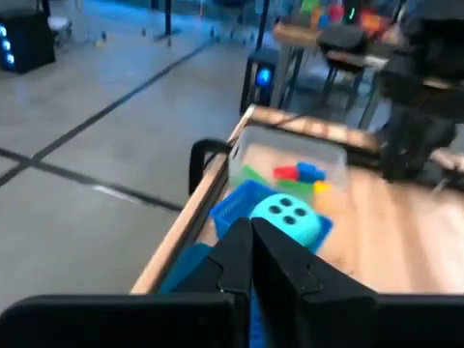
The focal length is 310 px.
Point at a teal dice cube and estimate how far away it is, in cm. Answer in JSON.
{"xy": [288, 213], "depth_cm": 42.8}
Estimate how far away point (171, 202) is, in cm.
177.1
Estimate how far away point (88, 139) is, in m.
2.17
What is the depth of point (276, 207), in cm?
43.7
